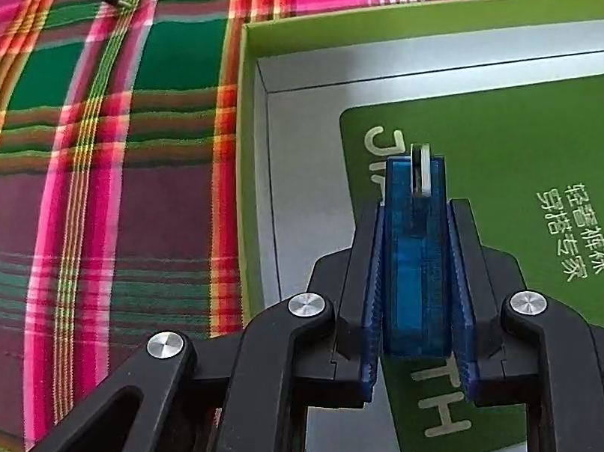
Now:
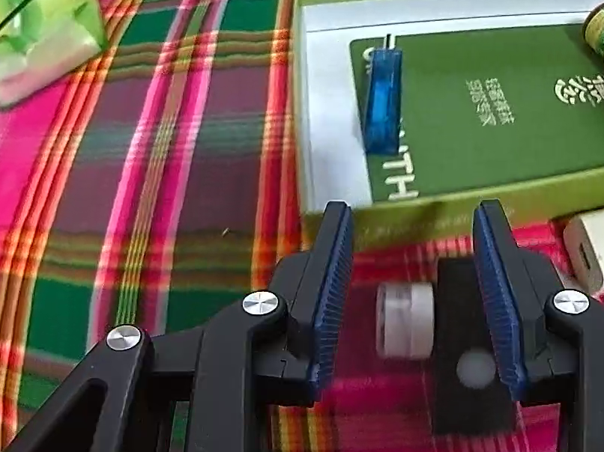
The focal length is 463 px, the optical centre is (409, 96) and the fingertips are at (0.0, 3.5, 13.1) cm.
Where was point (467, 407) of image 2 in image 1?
out of view
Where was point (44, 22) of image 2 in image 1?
out of view
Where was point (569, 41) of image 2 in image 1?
out of view
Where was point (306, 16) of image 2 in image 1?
[266, 71]
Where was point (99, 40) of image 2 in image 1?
out of view
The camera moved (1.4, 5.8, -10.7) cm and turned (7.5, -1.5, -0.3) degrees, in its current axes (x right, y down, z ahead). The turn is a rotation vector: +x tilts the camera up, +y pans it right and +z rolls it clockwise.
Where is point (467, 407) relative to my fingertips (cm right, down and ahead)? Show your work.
Match in image 1: out of view, so can't triangulate
Depth ≈ 11.8 cm
Right of the camera ≈ 1.8 cm
Down from the camera ≈ 9.6 cm
Offset = (right, down, depth) - fingertips = (1.8, 9.6, 11.8) - (0.0, 3.5, 13.1) = (1.8, 6.1, -1.3) cm
Between the fingers? no
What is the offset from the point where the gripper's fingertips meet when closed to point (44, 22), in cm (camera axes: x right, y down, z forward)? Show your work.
Match in image 1: out of view, so can't triangulate
Depth ≈ 21.6 cm
Right of the camera ≈ -22.3 cm
Down from the camera ≈ -4.5 cm
Offset = (right, down, depth) - fingertips = (-22.3, -4.5, 21.6) - (0.0, 3.5, 13.1) = (-22.3, -8.0, 8.5) cm
Between the fingers? no
